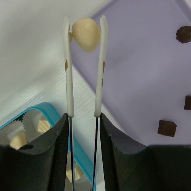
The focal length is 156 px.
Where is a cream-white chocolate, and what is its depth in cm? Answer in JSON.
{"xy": [86, 35], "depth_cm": 15.1}
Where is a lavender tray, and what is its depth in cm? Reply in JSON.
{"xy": [146, 59], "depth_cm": 28.6}
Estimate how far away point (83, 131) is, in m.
0.303
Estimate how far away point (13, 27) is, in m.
0.294
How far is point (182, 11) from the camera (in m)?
0.276
